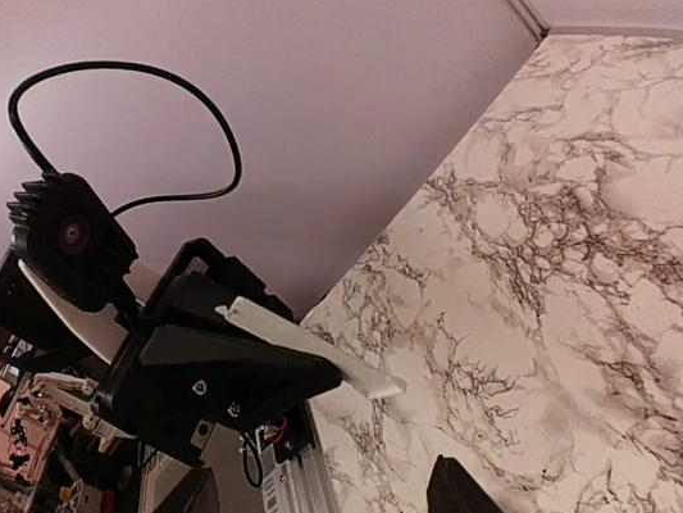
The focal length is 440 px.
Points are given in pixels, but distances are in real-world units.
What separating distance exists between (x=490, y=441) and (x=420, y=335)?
17.7 cm

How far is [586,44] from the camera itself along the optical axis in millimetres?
558

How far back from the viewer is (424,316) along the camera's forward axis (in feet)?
1.737

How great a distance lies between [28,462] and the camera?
266.8 cm

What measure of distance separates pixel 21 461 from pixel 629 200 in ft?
13.178

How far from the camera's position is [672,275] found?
30.4 cm

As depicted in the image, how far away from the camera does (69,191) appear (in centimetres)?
13.9

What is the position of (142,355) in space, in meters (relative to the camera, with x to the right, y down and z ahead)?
(-0.078, 0.039, 0.159)

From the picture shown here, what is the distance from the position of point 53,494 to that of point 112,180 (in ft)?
10.304

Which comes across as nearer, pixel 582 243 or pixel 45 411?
pixel 582 243

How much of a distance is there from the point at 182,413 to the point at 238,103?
0.575 m

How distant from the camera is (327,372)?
0.479 feet

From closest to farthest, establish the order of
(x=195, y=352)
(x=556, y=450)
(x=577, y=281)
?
(x=195, y=352) < (x=556, y=450) < (x=577, y=281)

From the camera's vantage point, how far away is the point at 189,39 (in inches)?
23.45

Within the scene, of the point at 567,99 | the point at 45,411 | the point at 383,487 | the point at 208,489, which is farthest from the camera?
the point at 45,411

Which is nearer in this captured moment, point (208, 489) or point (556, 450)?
point (208, 489)

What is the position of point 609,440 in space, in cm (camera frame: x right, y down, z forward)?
(20.7, 13.8, 27.6)

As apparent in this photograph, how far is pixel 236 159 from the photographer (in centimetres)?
68.7

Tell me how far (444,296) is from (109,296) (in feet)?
1.383

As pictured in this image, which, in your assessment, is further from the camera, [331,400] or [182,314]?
[331,400]

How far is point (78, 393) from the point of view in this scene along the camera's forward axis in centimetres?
120.4

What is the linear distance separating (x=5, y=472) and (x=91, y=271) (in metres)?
3.737

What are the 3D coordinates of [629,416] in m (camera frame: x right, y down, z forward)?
(0.222, 0.120, 0.274)
